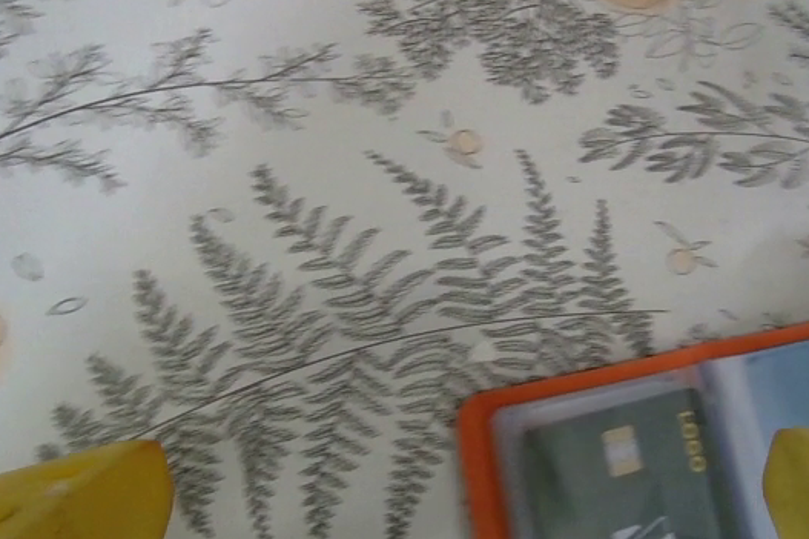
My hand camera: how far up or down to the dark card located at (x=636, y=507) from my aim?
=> down by 52 mm
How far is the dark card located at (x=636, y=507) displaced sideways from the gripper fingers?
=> right by 43 mm
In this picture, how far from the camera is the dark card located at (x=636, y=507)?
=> 149 mm
